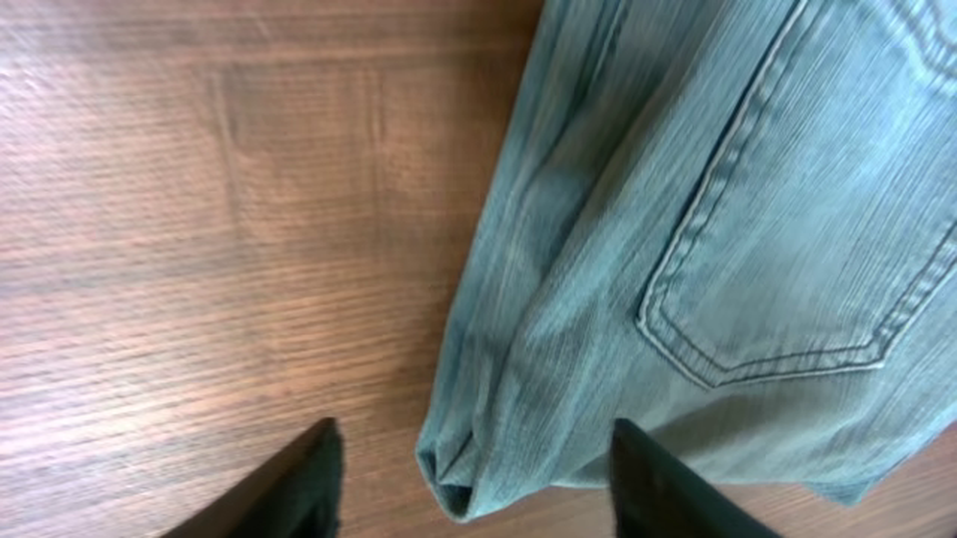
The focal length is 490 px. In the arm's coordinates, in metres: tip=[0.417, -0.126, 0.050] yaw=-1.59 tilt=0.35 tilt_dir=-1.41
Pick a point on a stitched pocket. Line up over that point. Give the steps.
Stitched pocket: at (809, 259)
Where the gripper would land: (408, 305)
Error right in the picture ≈ 0.139 m
Error up in the picture ≈ 0.007 m
Picture right, in the arm's axes = (cos(yaw), sin(yaw)) = (cos(-1.59), sin(-1.59)) = (-0.019, -1.000)
Picture up, in the arm's axes = (-sin(yaw), cos(yaw)) = (1.000, -0.019)
Move = error right × picture right + error up × picture up = 0.139 × (-0.019, -1.000) + 0.007 × (1.000, -0.019) = (0.004, -0.139) m
Goal = tip + move = (0.417, -0.126) + (0.004, -0.139) = (0.421, -0.265) m
Distance to move = √(0.004² + (-0.139)²) = 0.139 m
Lined up already (within 0.02 m)? 0.139 ≥ 0.02, so no
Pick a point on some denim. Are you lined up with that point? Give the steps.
Denim: at (706, 296)
Where the gripper would land: (408, 305)
Error right in the picture ≈ 0.094 m
Error up in the picture ≈ -0.001 m
Picture right, in the arm's axes = (cos(yaw), sin(yaw)) = (cos(-1.59), sin(-1.59)) = (-0.019, -1.000)
Picture up, in the arm's axes = (-sin(yaw), cos(yaw)) = (1.000, -0.019)
Move = error right × picture right + error up × picture up = 0.094 × (-0.019, -1.000) + (-0.001) × (1.000, -0.019) = (-0.003, -0.094) m
Goal = tip + move = (0.417, -0.126) + (-0.003, -0.094) = (0.414, -0.220) m
Distance to move = √((-0.003)² + (-0.094)²) = 0.094 m
Lined up (within 0.02 m)? 0.094 ≥ 0.02, so no
